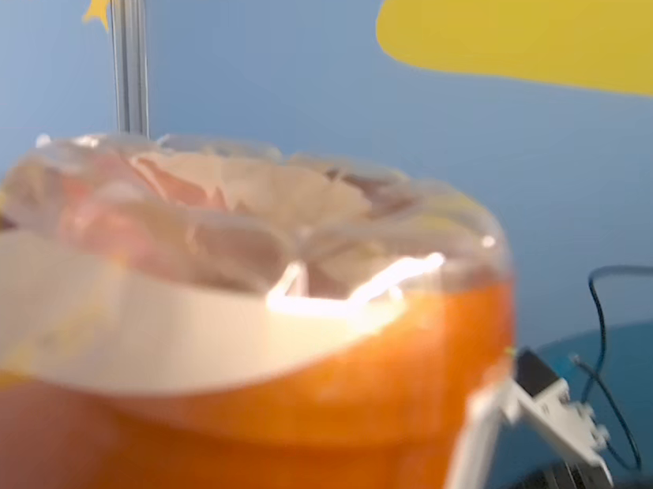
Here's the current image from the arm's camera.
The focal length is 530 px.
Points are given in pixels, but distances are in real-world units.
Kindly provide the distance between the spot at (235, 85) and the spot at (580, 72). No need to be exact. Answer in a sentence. The spot at (235, 85) and the spot at (580, 72) sit about 36 cm from each other.
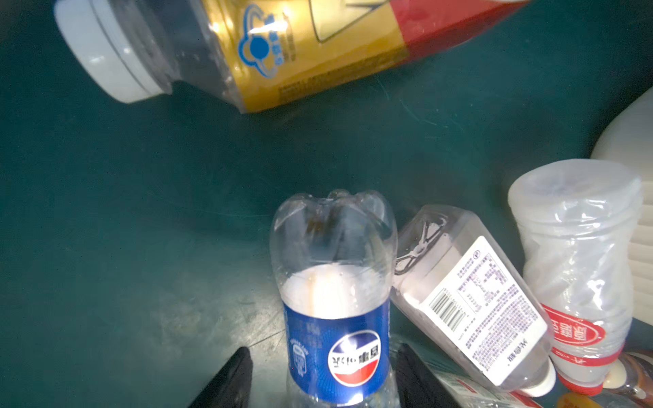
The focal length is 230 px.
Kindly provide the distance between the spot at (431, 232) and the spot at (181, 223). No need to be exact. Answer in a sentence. The spot at (431, 232) and the spot at (181, 223) sit about 15 cm from each other.
